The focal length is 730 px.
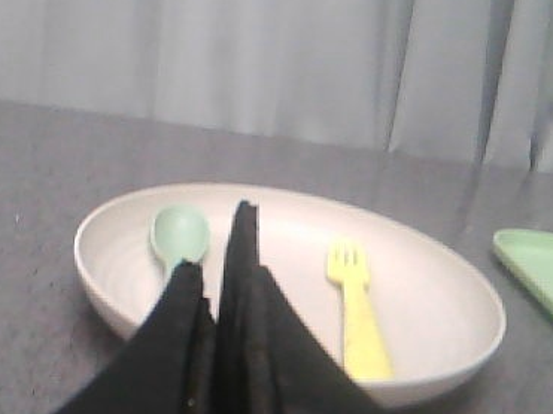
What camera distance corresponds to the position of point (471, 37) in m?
0.782

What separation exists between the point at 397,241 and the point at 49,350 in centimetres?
23.3

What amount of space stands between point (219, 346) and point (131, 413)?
0.041 m

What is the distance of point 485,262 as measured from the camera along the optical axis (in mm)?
534

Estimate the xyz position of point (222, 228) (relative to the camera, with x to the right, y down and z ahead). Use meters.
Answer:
(-0.035, 0.014, 0.481)

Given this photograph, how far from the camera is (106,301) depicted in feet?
1.035

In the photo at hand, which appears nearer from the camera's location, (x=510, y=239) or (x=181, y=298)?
(x=181, y=298)

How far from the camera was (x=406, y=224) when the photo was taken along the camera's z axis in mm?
590

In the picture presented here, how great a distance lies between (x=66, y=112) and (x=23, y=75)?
0.060 m

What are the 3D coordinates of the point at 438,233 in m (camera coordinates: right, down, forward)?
(0.126, 0.020, 0.582)

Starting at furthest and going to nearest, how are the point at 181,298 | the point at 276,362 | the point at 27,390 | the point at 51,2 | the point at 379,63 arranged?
1. the point at 379,63
2. the point at 51,2
3. the point at 27,390
4. the point at 181,298
5. the point at 276,362

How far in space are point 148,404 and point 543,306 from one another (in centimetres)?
43.7

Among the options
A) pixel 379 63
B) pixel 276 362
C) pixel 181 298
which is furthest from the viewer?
pixel 379 63

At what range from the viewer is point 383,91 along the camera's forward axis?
2.612 ft

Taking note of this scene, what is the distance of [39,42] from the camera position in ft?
2.416

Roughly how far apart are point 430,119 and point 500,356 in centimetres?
44.2

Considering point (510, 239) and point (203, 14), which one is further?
point (203, 14)

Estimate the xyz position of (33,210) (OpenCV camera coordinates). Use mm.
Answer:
(-164, 3, 486)

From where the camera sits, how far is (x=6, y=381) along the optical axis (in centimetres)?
30.5

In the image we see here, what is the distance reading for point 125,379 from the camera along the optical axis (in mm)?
84

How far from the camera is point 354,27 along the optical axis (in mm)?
769

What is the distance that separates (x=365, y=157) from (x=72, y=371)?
1.648 feet

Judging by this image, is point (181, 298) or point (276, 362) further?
point (181, 298)
